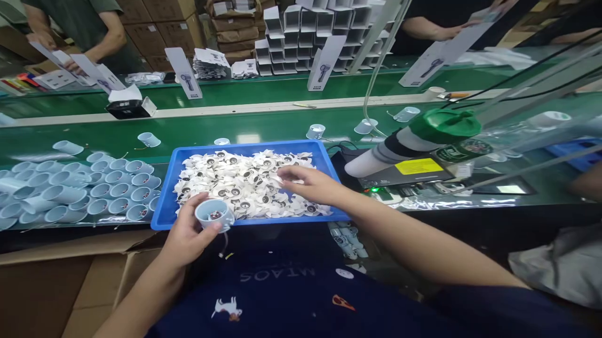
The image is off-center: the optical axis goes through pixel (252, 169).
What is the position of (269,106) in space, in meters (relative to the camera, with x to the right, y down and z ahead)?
(0.078, -0.390, 0.687)

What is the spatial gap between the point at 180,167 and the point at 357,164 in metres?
0.468

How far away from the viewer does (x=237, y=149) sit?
1.594ft

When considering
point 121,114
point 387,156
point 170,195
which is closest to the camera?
point 387,156

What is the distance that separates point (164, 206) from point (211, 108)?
0.630 metres

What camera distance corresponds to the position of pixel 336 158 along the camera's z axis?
463mm

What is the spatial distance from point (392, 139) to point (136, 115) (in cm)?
91.0

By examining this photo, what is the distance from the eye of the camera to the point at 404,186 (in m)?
0.390

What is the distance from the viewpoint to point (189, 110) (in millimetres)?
723

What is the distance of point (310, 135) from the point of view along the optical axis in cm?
55.1

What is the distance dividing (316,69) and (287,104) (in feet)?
0.781

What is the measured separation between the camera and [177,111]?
0.711 metres

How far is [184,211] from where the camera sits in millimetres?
232

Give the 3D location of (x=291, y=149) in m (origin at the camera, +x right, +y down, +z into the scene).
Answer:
(0.128, -0.087, 0.482)

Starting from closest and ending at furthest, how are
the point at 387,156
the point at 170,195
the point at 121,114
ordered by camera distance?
the point at 387,156 < the point at 170,195 < the point at 121,114

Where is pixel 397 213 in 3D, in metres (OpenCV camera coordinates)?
(0.207, 0.083, 0.212)

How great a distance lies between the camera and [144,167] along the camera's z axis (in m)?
0.478

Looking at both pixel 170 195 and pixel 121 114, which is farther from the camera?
pixel 121 114

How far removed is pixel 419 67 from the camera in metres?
0.676

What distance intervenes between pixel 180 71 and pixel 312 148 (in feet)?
2.382

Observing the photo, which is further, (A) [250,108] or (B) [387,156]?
(A) [250,108]

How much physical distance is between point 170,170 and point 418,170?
672 millimetres

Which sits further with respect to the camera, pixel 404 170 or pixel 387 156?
pixel 404 170
